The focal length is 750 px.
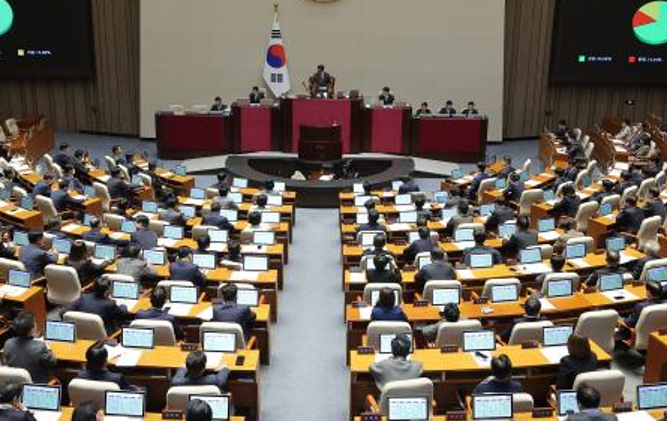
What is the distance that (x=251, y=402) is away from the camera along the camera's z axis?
25.4 ft

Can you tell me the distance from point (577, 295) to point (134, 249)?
5766mm

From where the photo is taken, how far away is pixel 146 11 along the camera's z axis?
2108 cm

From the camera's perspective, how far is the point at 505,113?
74.8 ft

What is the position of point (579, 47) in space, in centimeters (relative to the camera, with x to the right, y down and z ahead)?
(709, -472, 2167)

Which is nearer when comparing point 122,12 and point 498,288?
point 498,288

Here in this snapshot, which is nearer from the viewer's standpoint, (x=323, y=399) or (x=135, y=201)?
(x=323, y=399)

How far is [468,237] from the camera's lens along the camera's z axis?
11.9m

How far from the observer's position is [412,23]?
21.5 m

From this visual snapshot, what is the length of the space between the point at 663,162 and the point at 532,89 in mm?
5583

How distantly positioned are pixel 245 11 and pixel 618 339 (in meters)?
15.3

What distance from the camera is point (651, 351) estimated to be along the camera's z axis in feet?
26.9

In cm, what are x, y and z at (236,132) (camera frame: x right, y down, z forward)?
(-259, -207, 1996)

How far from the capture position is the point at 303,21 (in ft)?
70.2

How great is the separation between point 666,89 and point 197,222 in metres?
16.3

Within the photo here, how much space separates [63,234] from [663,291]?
853 cm

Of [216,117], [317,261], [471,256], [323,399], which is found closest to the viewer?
[323,399]

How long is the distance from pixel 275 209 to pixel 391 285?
5021mm

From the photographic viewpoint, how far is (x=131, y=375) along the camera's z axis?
7.56 meters

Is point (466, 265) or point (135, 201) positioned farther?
point (135, 201)

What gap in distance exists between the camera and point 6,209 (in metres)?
12.8

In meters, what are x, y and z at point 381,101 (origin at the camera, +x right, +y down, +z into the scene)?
(1.32, -3.01, 20.67)

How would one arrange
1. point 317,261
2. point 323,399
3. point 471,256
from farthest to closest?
point 317,261
point 471,256
point 323,399
